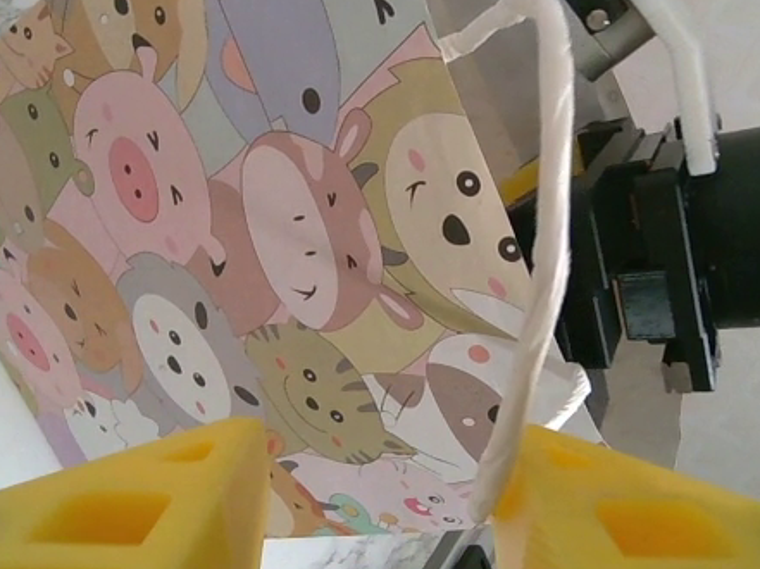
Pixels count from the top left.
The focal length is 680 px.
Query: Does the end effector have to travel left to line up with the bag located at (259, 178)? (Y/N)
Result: Y
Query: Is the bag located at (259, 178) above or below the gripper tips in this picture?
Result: above
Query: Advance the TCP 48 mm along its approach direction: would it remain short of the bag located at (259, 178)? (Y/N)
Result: Y
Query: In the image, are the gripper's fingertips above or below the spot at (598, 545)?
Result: above
